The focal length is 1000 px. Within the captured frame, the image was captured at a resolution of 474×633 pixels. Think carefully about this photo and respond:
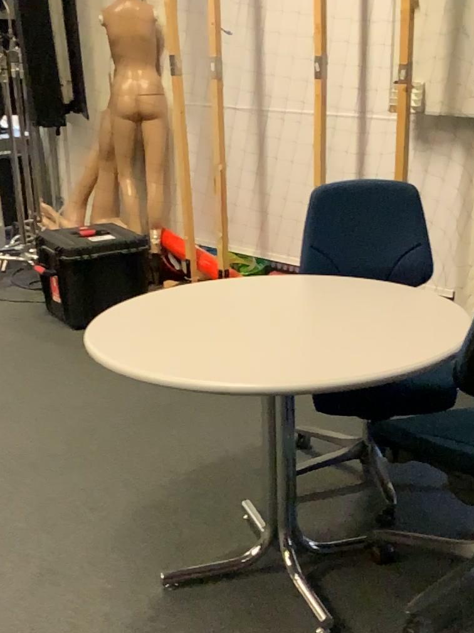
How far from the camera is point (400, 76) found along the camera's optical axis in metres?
4.28

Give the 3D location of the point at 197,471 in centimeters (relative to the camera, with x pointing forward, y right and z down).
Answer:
(339, -13, 53)

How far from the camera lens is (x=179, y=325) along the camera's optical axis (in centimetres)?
253

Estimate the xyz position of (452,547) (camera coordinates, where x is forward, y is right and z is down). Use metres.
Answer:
(2.83, 0.62, 0.66)

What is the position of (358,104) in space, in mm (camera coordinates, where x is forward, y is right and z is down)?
(4636, 554, -966)

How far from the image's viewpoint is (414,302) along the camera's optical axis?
271cm

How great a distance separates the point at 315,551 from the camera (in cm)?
290

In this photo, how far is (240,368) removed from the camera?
87.0 inches

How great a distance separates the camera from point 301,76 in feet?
16.1

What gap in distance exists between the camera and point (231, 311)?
2671 millimetres

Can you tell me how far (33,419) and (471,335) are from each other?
80.3 inches

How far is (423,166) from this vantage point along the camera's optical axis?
178 inches

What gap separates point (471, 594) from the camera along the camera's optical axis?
257 centimetres
